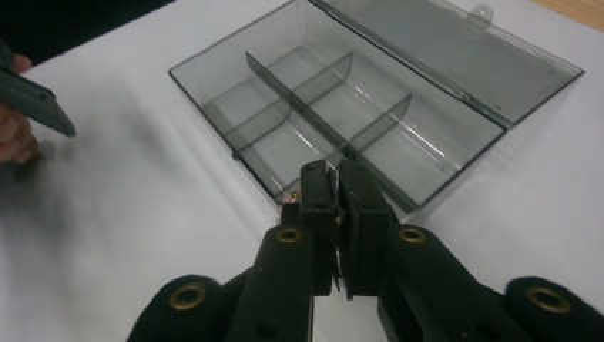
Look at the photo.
Query: Checking: how far is the point at (589, 34) from my camera right now? Tell me briefly.
Result: Roughly 25.2 centimeters.
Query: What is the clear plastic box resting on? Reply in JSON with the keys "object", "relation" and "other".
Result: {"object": "clear plastic box", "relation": "on", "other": "white surface"}
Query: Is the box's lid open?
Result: Yes, it's open.
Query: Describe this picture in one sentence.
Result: A black gripper points toward an open, see-through plastic box split into compartments on a white surface, with part of a hand and a dark object at the left edge.
